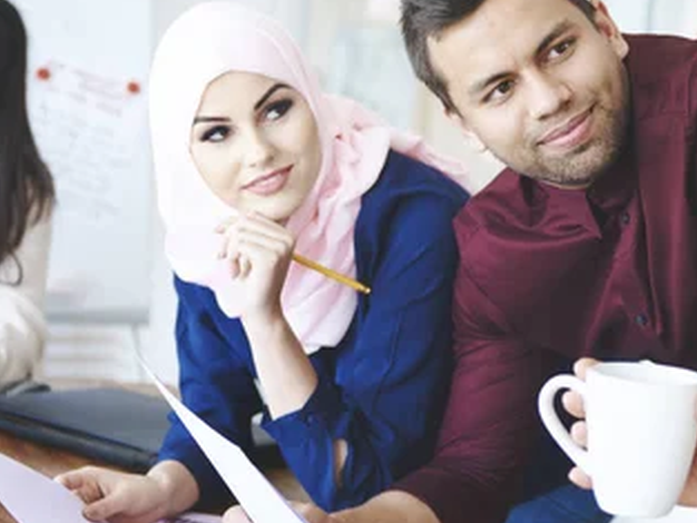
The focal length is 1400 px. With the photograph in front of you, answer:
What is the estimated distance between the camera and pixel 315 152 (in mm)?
1715

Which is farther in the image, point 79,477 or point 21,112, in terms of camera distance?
point 21,112

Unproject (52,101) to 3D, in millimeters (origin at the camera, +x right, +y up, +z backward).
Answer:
(-778, 422, -3709)

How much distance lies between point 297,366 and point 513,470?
10.4 inches

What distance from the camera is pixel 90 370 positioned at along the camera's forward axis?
3796mm

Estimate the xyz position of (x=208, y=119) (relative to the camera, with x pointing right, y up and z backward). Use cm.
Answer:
(-17, 17, -168)

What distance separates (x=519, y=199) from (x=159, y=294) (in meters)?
2.43

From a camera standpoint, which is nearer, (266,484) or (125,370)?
(266,484)

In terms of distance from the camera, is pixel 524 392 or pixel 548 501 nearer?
pixel 524 392

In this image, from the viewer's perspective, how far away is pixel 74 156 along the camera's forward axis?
373 centimetres

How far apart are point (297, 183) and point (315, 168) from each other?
4 cm

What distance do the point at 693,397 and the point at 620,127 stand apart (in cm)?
67

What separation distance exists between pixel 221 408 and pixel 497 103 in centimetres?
53

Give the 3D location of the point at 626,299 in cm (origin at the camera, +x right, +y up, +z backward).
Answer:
(32, -4, -159)

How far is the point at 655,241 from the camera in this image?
5.00 feet

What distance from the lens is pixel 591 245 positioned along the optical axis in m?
1.59

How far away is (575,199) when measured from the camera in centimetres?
156

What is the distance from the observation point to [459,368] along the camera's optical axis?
62.2 inches

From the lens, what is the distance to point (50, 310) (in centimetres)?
375

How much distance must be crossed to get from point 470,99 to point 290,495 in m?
0.50

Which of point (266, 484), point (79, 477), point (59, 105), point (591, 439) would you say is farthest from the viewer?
point (59, 105)

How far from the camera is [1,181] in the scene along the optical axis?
9.54 ft

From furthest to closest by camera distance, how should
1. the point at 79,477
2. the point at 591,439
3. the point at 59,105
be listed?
the point at 59,105 → the point at 79,477 → the point at 591,439
